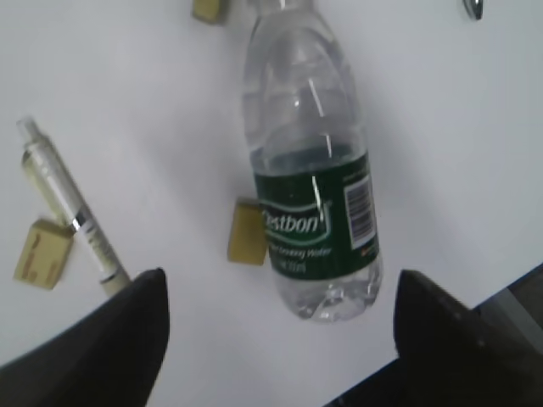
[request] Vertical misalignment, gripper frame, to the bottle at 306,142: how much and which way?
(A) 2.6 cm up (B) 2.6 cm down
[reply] A
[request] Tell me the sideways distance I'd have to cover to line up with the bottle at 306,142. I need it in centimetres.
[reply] 1.3 cm to the right
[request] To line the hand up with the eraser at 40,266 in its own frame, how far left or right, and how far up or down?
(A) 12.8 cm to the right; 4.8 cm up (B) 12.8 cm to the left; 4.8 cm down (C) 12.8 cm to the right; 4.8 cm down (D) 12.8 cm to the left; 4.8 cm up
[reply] B
